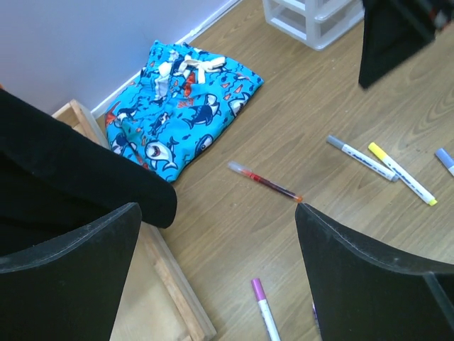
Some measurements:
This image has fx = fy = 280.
Q1. Along the gripper's pointing direction, how far is the fingertip plane from the pale pink pen at pixel 256,282?
A) 9.8 centimetres
B) 5.6 centimetres
A1. B

Q2. fingers to the white pen at pixel 331,140 how far
A) 21.3 centimetres
B) 7.2 centimetres
C) 12.4 centimetres
D) 36.6 centimetres
A2. D

Q3. Determine the left-right offset of the pale pink pen at pixel 256,282 from the fingertips.
A) 4.6 centimetres to the right
B) 4.6 centimetres to the left
A3. A

